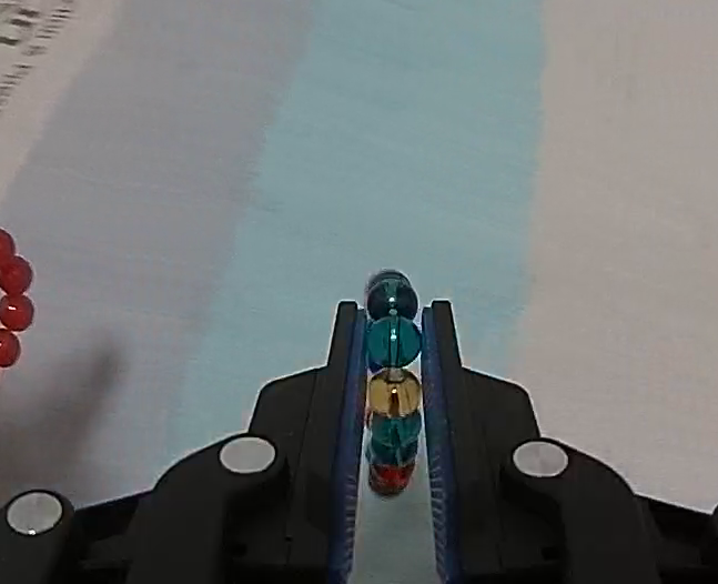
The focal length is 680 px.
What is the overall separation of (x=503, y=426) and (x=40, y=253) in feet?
1.060

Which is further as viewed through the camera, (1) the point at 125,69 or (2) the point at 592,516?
(1) the point at 125,69

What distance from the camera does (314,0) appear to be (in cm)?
41.2

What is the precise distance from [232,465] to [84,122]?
0.360 m

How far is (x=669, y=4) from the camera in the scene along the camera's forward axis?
388mm

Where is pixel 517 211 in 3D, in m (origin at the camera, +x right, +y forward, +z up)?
(0.079, 0.332, 0.039)

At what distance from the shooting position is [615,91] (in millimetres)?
360

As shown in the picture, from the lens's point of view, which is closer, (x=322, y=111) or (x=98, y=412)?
(x=98, y=412)

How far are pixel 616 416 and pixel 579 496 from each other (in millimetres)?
232

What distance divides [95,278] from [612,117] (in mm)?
291

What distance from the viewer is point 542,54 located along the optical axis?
1.233 feet

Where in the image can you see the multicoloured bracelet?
(391,379)

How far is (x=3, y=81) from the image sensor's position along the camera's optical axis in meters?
0.407

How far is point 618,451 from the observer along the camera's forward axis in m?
0.277

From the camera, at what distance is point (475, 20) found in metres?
0.393

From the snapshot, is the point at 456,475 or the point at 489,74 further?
the point at 489,74

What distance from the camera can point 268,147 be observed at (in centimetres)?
36.4

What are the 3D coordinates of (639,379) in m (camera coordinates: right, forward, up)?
(0.124, 0.289, -0.043)
